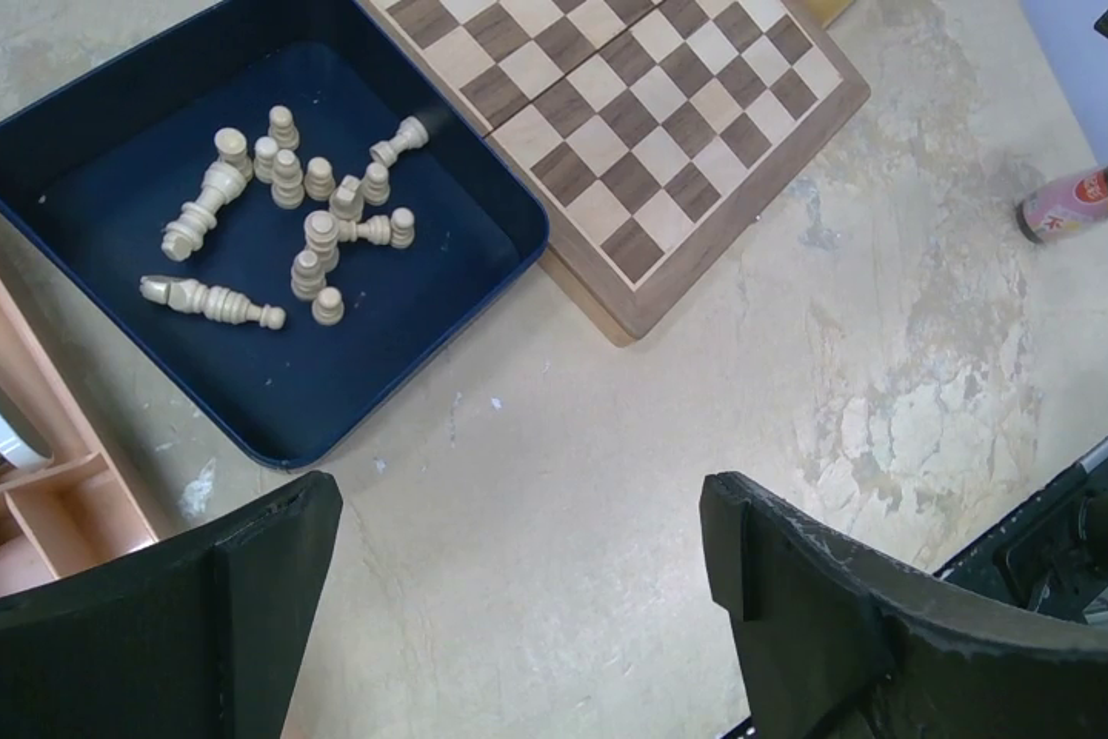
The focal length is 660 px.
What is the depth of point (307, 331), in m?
0.342
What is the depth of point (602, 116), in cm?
39.9
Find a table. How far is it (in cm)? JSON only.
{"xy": [671, 464], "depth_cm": 40.2}
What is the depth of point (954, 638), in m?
0.061
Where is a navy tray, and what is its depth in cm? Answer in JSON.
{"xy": [348, 371], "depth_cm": 34.6}
